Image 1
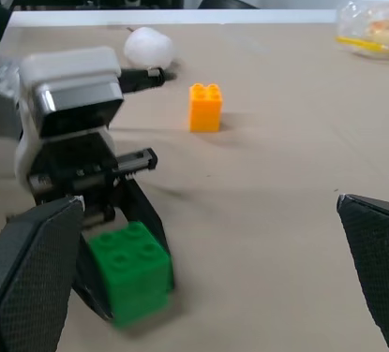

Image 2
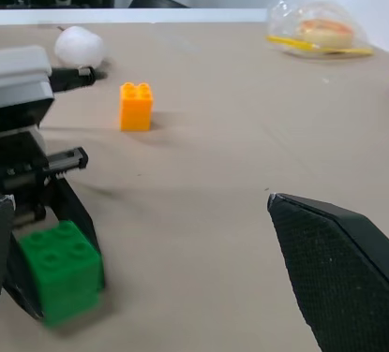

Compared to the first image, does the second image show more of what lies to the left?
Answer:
no
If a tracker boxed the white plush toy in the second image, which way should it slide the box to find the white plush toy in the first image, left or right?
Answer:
right
